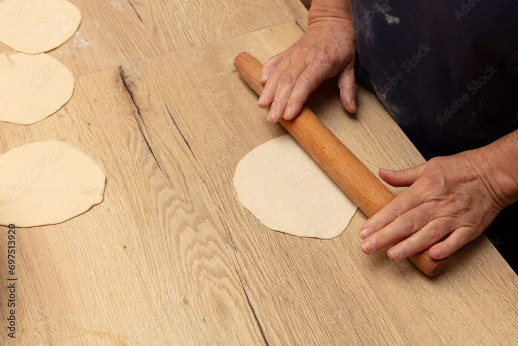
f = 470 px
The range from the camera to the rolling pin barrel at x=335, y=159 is 57.6 centimetres.
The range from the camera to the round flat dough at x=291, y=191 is 60.4 centimetres.
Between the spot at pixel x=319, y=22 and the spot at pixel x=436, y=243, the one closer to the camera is the spot at pixel x=436, y=243.
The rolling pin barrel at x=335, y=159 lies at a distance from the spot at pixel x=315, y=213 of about 7.1 centimetres.
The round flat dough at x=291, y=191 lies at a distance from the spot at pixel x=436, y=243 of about 18.2 centimetres.
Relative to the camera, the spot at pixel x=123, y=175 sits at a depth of 60.9 centimetres.
